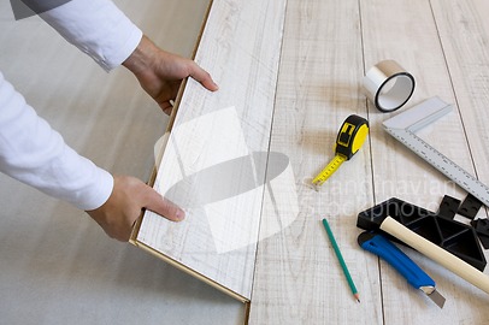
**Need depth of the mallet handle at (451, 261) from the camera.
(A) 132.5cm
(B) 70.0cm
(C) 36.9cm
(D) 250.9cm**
A

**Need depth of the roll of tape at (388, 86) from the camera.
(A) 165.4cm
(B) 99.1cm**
A

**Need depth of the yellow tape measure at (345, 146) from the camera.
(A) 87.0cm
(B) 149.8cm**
B

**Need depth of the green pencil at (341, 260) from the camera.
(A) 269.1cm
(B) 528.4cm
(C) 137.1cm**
C

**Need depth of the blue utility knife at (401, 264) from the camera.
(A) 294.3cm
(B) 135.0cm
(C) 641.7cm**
B

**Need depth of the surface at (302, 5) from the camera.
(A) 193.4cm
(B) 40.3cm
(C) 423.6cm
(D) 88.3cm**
A

